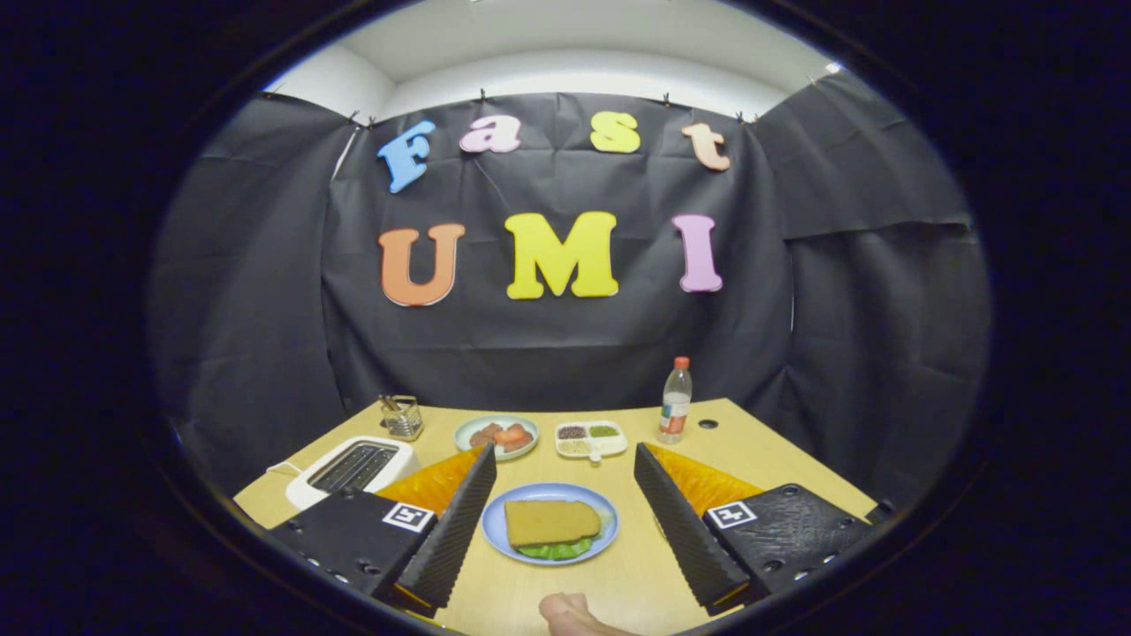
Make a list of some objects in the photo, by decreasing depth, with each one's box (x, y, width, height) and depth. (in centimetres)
colorful foam letter: [505, 211, 114, 88], 90.2 cm
colorful foam letter: [672, 215, 51, 77], 89.9 cm
colorful foam letter: [590, 111, 51, 42], 83.2 cm
colorful foam letter: [378, 223, 87, 84], 83.0 cm
colorful foam letter: [681, 123, 50, 48], 81.9 cm
colorful foam letter: [459, 116, 61, 37], 81.1 cm
colorful foam letter: [377, 120, 59, 73], 74.8 cm
white divided tray: [554, 420, 74, 41], 57.5 cm
plastic bottle: [658, 356, 34, 87], 56.6 cm
metal wire basket: [379, 395, 44, 46], 54.4 cm
blue plate: [481, 482, 138, 84], 31.9 cm
sandwich: [505, 500, 97, 60], 28.9 cm

